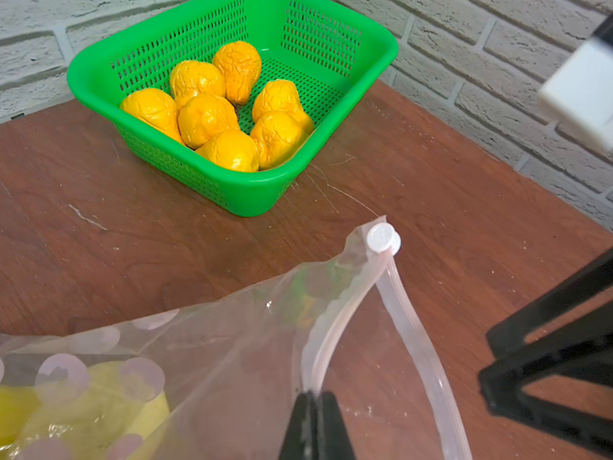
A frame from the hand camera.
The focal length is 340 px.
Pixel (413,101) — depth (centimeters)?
Roughly 54.5 centimeters.
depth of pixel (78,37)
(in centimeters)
Approximately 46.6 centimeters.
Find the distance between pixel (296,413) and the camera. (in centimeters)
I'd estimate 8.4 centimeters.
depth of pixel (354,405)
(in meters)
0.293 meters from the camera.
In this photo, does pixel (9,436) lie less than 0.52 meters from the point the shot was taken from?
Yes
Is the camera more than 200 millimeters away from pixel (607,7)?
Yes
